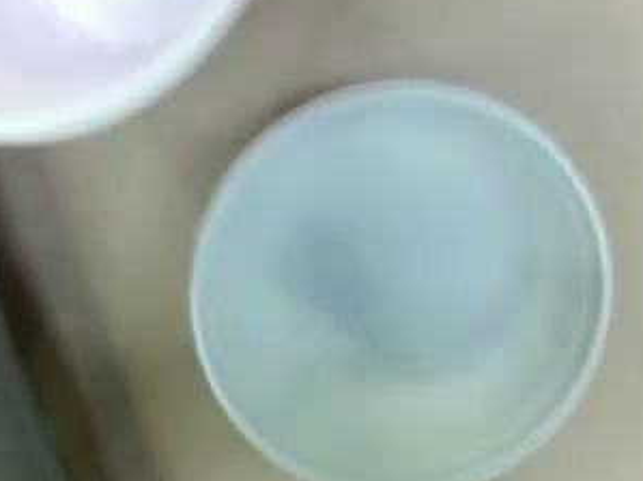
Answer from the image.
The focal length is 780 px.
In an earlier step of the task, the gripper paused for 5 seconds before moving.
- what is distance between the bowl at (401, 290) and the spot at (233, 475)
Measure in m. Round it. Use a full sentence.
- The distance of the bowl at (401, 290) from the spot at (233, 475) is about 0.09 meters.
- Let me know the depth of the bowl at (401, 290). Measure in m. Round it. Use a full sentence.
- The range from the camera to the bowl at (401, 290) is 0.26 meters.
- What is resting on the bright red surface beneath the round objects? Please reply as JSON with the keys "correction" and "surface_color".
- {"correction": "The surface beneath the round objects is not bright red.", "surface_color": "beige-brown"}
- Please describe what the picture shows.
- The picture is a blurry close view of a pale bluish, round, bowl-like object on a beige-brown surface, with part of another pale, round object at the upper left.
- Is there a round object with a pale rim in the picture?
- Yes, there is.
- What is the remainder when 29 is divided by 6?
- The remainder when 29 is divided by 6 is 5.
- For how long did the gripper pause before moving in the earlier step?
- The gripper paused for 5 seconds.
